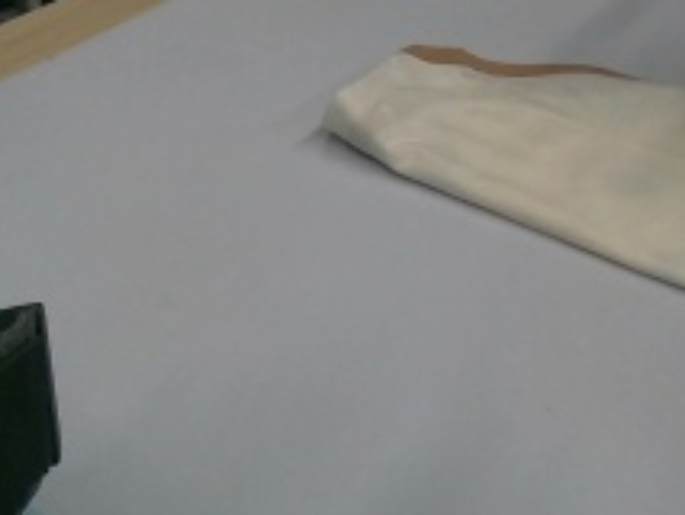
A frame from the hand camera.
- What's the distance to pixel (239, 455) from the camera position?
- Its depth is about 226 millimetres.
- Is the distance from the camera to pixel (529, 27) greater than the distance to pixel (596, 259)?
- Yes.
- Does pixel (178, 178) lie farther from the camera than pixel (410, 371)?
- Yes.
